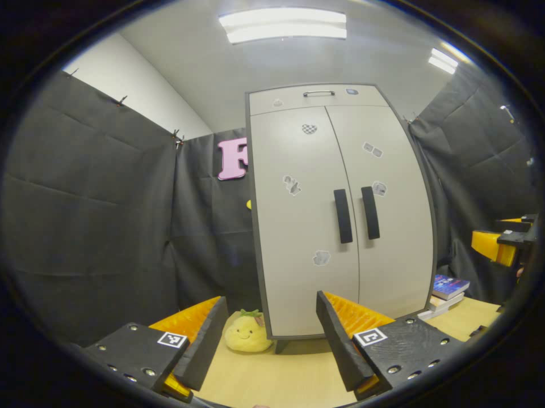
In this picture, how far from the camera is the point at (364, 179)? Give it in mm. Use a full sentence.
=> In camera coordinates, the point at (364, 179) has a depth of 438 mm.
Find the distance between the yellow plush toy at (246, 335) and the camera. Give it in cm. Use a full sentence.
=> The yellow plush toy at (246, 335) lies at roughly 48.3 cm from the camera.
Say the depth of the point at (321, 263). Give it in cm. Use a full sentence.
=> From the lens, the point at (321, 263) is about 43.2 cm away.
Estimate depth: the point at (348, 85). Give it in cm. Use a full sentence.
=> Along the camera's viewing axis, the point at (348, 85) is 52.5 cm out.
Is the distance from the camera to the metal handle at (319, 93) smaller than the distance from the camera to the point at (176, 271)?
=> Yes.
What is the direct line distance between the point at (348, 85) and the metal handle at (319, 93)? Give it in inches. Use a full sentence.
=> The distance separating the point at (348, 85) and the metal handle at (319, 93) is roughly 5.9 in.
